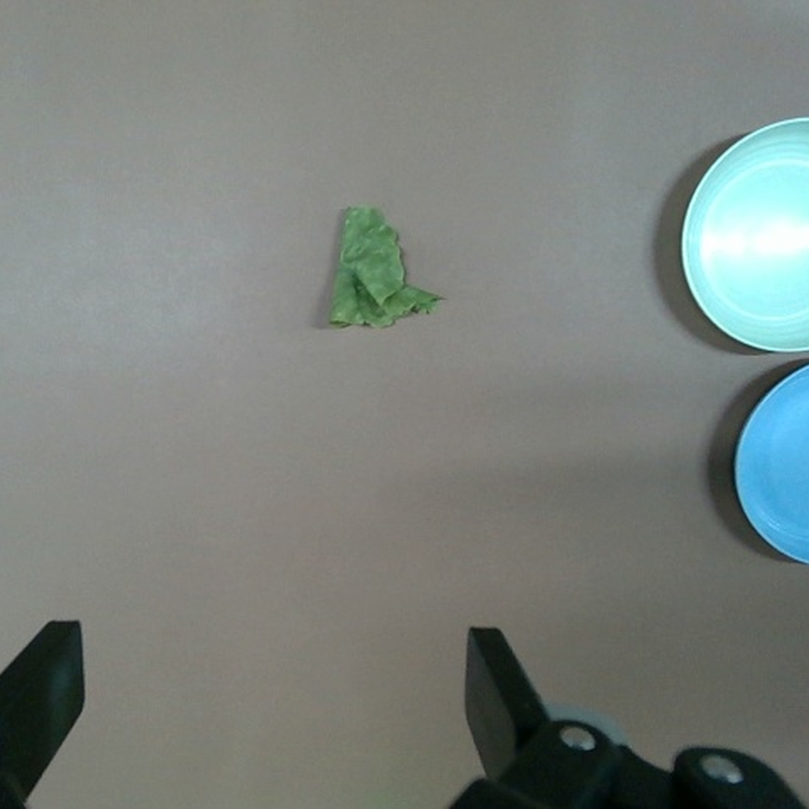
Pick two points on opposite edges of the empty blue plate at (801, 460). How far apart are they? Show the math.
True size ≈ 17.1 cm
Edges: (792, 375), (792, 557)
Size in pixels = 557 − 375 = 182 px
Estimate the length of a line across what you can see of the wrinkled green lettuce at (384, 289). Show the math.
True size ≈ 9.3 cm
Edges: (383, 326), (387, 223)
Size in pixels = √((387 − 383)² + (326 − 223)²) = 103 px
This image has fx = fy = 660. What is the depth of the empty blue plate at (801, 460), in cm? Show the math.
Distance from the camera = focal length × true size / size in pixels = 660 × 17.1 / 182 = 62.0 cm
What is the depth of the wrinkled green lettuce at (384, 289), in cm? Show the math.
Distance from the camera = focal length × true size / size in pixels = 660 × 9.3 / 103 = 59.6 cm
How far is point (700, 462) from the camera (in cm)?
61.5
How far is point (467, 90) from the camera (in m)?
0.579
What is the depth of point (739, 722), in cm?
64.4
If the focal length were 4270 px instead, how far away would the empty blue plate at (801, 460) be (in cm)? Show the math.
Distance from the camera = focal length × true size / size in pixels = 4270 × 17.1 / 182 = 401.2 cm
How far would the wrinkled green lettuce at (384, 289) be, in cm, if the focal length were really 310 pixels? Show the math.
Distance from the camera = focal length × true size / size in pixels = 310 × 9.3 / 103 = 28.0 cm
